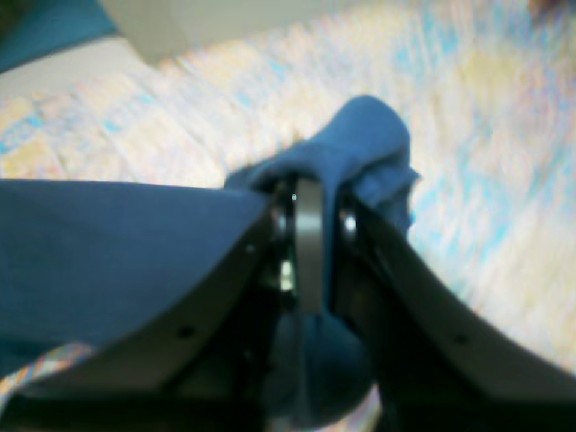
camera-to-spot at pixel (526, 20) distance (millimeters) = 435
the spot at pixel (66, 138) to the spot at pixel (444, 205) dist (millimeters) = 626
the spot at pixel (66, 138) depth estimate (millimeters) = 608
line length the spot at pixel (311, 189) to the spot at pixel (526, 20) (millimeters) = 541
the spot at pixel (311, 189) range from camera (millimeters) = 105
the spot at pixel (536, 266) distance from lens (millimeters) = 277
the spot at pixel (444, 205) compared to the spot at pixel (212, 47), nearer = spot at pixel (444, 205)
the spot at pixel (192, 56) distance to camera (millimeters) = 646
